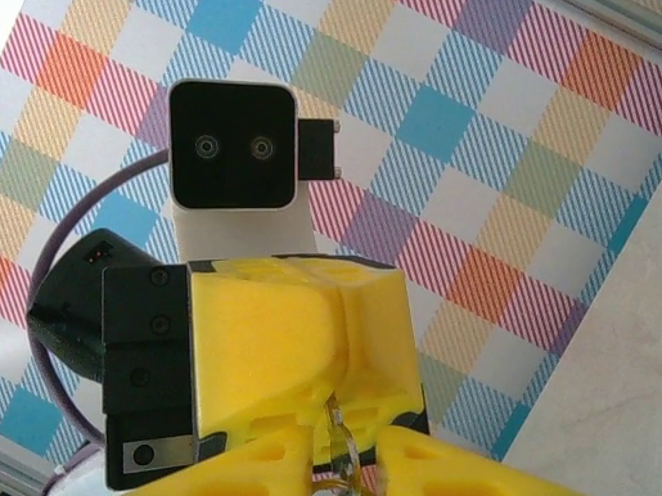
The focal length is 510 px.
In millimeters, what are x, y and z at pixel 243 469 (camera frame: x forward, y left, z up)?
(73, 13, -33)

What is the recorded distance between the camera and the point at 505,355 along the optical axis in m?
0.74

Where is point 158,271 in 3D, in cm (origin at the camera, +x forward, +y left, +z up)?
(15.7, 5.3, -0.7)

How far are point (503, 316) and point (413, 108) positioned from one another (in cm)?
33.3

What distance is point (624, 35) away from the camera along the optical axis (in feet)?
2.34

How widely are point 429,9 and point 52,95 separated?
1.899 ft

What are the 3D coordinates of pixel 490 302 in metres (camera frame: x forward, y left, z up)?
(0.740, -0.236, -0.081)

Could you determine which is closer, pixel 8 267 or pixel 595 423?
pixel 595 423

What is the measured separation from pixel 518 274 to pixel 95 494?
1.978 ft

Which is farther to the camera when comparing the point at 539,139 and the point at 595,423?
the point at 539,139

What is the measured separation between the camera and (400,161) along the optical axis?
742mm

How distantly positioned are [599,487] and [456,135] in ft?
1.58

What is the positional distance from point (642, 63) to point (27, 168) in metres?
0.93

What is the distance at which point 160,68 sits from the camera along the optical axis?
761mm

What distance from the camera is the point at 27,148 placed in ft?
2.55

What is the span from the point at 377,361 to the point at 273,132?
0.11 meters

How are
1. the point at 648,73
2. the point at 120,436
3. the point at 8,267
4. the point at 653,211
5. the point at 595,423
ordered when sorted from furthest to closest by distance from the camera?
the point at 8,267 → the point at 648,73 → the point at 653,211 → the point at 595,423 → the point at 120,436

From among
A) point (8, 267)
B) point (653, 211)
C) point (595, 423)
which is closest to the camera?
point (595, 423)

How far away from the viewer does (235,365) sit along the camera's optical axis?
96 mm

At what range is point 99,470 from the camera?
0.33m

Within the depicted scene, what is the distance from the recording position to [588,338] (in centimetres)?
62.3

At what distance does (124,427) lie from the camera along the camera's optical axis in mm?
151
